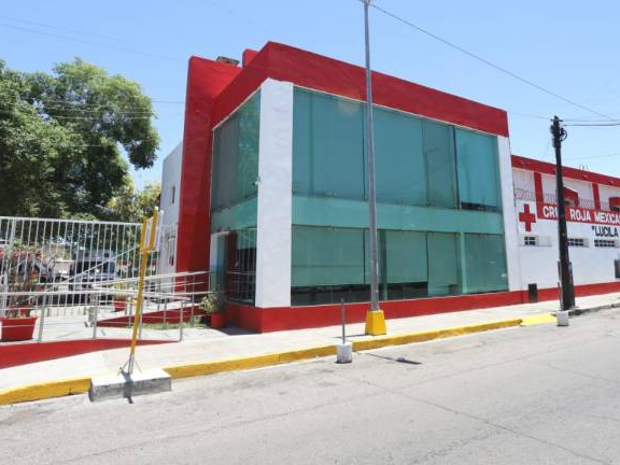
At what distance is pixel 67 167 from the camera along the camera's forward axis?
1975 cm

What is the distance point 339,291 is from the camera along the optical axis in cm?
1205

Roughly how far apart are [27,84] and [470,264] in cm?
2110

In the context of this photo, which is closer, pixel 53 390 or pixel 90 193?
pixel 53 390

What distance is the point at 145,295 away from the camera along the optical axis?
10199 mm

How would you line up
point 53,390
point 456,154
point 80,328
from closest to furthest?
point 53,390, point 80,328, point 456,154

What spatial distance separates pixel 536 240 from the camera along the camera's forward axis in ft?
58.7

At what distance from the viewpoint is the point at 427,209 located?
14037 millimetres

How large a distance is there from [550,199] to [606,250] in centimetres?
407

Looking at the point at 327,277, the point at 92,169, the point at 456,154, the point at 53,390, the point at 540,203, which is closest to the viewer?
the point at 53,390

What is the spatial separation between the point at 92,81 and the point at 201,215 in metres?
12.3

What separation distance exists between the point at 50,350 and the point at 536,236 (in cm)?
1800

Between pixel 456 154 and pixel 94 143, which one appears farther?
pixel 94 143

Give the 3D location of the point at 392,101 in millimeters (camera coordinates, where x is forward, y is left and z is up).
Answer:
(13862, -2820, 4455)

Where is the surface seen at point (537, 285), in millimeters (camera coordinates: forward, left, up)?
(16924, -9732, -2274)

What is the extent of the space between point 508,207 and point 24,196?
18908 millimetres

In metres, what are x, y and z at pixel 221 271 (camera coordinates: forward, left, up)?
(13.81, 2.88, -1.29)

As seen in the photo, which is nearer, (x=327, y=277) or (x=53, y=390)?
(x=53, y=390)

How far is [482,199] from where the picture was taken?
1582cm

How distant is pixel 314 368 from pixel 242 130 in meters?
8.16

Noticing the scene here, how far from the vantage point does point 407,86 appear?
46.9 feet

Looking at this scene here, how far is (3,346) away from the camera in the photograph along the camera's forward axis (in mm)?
7704

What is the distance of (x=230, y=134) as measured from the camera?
14064 mm
